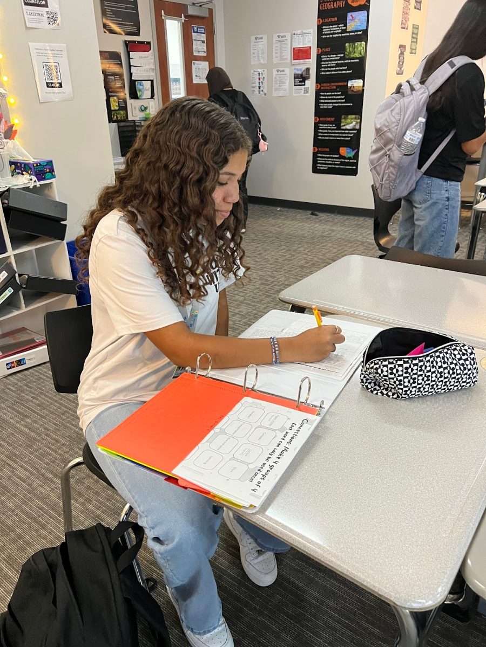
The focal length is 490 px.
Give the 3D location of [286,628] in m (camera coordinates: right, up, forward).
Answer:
(0.11, -0.78, 1.24)

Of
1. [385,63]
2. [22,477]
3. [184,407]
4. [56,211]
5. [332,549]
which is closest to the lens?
[332,549]

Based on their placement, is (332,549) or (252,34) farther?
(252,34)

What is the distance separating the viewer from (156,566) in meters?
1.41

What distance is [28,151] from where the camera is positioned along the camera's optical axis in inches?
106

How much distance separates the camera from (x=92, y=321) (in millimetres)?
1240

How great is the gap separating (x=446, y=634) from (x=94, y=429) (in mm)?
1007

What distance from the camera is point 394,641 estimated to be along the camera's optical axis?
3.95ft

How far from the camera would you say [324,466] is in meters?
0.79

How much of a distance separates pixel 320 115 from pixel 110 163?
9.12 ft

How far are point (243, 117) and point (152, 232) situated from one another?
13.1 ft

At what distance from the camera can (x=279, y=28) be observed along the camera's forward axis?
498cm

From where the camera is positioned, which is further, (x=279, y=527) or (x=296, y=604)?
(x=296, y=604)

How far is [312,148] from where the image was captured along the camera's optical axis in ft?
17.1

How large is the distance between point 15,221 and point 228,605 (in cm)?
187

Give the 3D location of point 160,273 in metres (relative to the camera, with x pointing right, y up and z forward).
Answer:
(-0.18, 0.11, 1.06)

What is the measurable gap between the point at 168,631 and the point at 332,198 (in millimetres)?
4799

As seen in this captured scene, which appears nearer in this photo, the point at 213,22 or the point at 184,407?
the point at 184,407

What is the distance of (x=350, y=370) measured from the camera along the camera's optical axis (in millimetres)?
1045

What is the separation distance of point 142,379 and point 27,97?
217 centimetres

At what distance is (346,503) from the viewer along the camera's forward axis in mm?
713

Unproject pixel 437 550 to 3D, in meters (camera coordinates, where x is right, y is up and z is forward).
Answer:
(0.26, -0.30, 0.64)

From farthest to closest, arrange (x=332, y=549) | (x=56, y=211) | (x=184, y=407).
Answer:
1. (x=56, y=211)
2. (x=184, y=407)
3. (x=332, y=549)
